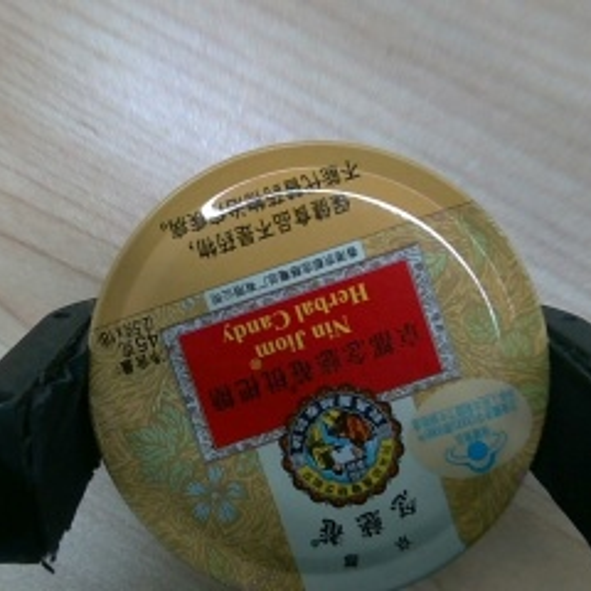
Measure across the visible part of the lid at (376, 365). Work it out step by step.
True size ~ 6.3 cm
Endpoints: (92, 365), (545, 365)
Size in the image = 545 - 92 = 453 px
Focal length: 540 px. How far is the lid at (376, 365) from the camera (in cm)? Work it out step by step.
Depth = focal length * true size / size in the image = 540 * 6.3 / 453 = 7.5 cm
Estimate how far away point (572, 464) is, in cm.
7.5
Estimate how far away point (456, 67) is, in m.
0.111
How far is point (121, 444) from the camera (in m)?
0.073
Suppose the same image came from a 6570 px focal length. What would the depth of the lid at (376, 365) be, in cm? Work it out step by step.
Depth = focal length * true size / size in the image = 6570 * 6.3 / 453 = 91.4 cm
